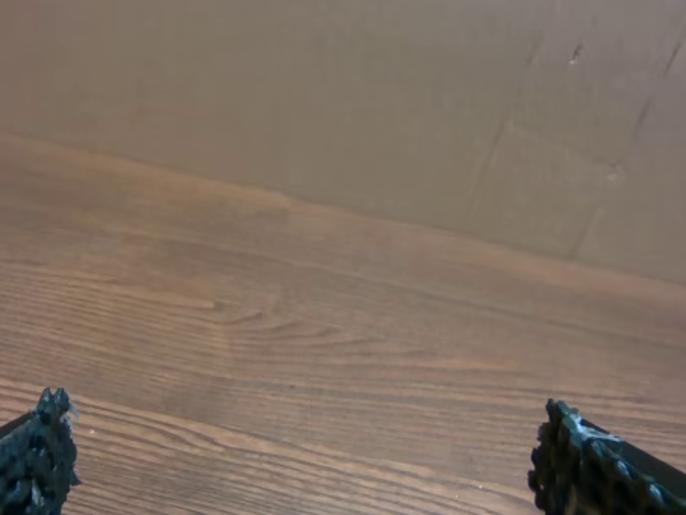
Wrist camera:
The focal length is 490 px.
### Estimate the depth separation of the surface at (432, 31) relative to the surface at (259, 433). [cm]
It's 23.2 centimetres deeper.

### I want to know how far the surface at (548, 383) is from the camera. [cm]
40.7 centimetres, roughly.

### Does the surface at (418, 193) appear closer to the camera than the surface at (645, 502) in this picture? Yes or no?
no

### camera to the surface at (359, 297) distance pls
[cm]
The camera is 45.1 centimetres from the surface at (359, 297).

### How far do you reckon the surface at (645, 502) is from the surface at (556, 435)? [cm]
I'd say 2.4 centimetres.

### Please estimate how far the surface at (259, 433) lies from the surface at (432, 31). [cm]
~44.2 centimetres

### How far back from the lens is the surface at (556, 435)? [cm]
Roughly 9.5 centimetres from the viewpoint.

